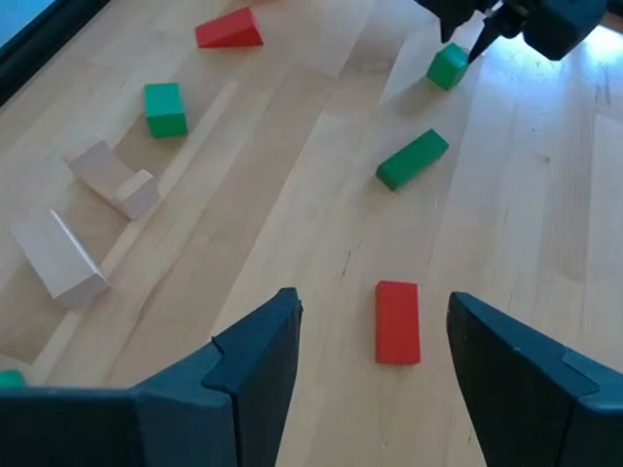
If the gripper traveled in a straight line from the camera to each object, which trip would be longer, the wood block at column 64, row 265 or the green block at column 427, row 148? The green block
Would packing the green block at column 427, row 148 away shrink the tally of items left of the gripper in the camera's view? No
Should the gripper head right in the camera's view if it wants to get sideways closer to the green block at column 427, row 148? Yes
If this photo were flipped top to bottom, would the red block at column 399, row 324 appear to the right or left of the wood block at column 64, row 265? Right
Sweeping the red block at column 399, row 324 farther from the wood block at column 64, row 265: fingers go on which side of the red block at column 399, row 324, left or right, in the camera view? Left
